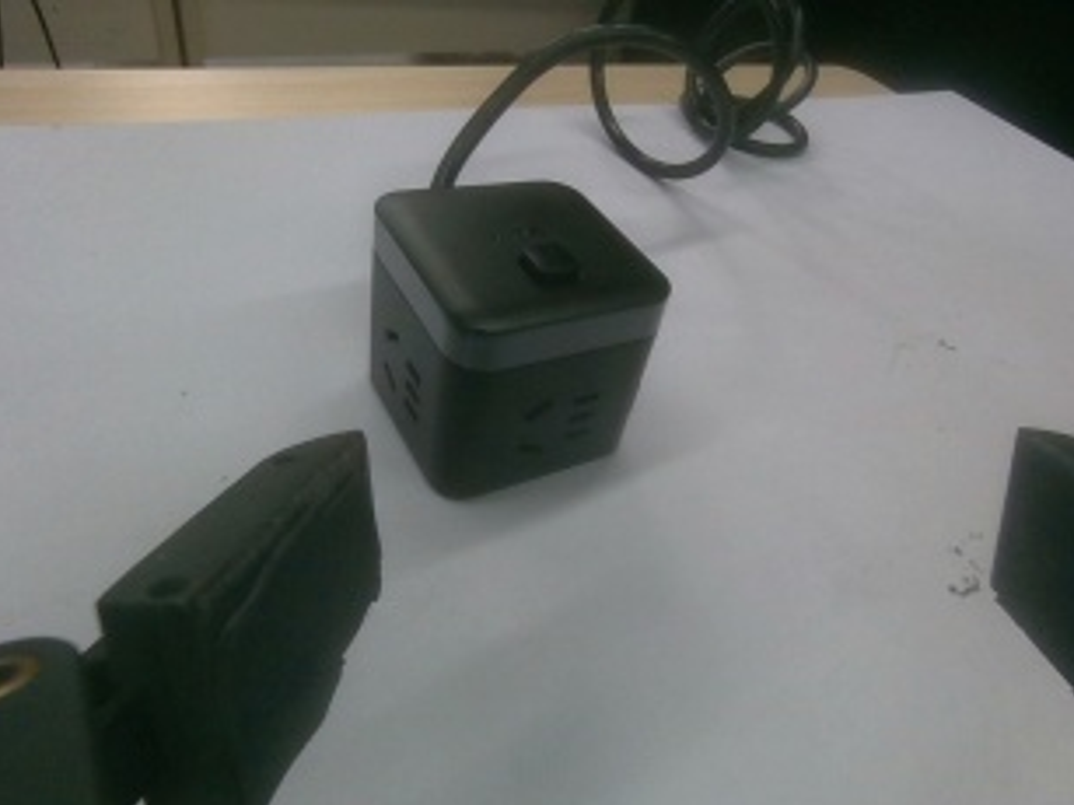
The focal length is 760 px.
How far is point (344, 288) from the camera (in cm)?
24.8
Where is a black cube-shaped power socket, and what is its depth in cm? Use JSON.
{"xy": [516, 288], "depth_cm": 17.1}
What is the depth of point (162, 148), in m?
0.281
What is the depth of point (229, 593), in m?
0.062
